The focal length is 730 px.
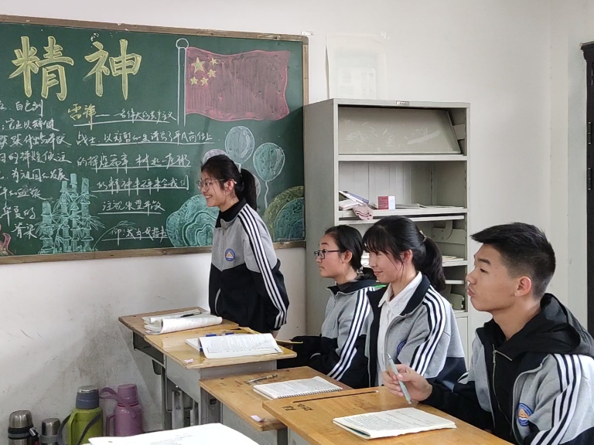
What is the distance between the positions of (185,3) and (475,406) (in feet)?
9.08

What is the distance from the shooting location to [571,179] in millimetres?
4879

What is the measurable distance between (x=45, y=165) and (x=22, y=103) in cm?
33

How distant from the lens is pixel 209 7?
4.04 meters

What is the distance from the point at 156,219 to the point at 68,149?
59 centimetres

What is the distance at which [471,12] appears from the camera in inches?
187

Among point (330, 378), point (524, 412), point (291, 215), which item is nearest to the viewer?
point (524, 412)

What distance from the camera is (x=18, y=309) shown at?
12.1ft

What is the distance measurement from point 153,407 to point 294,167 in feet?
5.19

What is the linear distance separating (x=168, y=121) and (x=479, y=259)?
2.32 m

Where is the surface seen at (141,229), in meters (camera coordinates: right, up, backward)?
(-0.84, -0.04, -3.92)

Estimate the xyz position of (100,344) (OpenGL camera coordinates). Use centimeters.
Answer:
(-106, -66, -390)

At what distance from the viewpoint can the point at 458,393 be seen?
2.18m

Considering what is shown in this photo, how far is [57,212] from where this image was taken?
3.74 meters

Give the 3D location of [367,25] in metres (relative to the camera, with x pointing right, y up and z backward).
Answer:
(0.43, 1.19, -4.44)

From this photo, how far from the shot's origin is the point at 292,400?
2.20m

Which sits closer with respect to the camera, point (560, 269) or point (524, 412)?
point (524, 412)

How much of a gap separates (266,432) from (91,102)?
2213mm

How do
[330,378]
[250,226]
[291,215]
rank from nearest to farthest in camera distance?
[330,378], [250,226], [291,215]

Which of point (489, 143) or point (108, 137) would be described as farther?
point (489, 143)

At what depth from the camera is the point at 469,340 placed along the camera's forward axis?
442 cm

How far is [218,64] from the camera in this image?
405 centimetres
